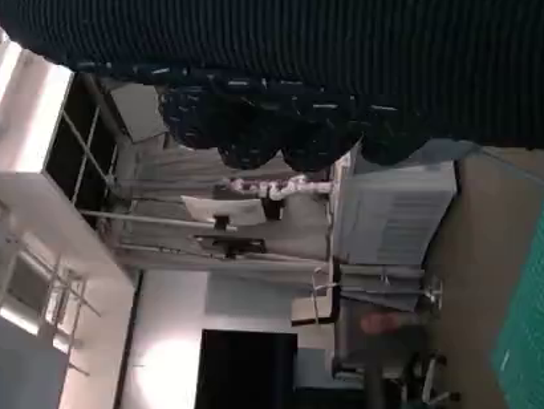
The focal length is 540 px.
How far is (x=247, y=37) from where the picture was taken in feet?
0.226

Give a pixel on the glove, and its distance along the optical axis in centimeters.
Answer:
(356,24), 6.4 centimeters

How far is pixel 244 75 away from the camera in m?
0.072

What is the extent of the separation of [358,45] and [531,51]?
18mm

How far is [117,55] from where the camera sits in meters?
0.077

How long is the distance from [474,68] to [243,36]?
0.028 m

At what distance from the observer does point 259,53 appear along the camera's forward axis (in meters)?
0.069

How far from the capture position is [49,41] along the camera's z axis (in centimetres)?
8.0

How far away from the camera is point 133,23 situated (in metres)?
0.073

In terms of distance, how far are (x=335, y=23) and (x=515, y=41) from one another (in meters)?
0.020

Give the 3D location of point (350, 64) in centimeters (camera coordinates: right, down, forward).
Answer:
(1.0, -1.7, 6.6)

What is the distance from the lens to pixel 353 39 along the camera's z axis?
6.4 cm

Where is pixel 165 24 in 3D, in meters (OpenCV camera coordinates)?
(-0.015, -0.024, 0.072)

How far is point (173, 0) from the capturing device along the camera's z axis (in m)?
0.071

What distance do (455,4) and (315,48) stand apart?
0.054ft
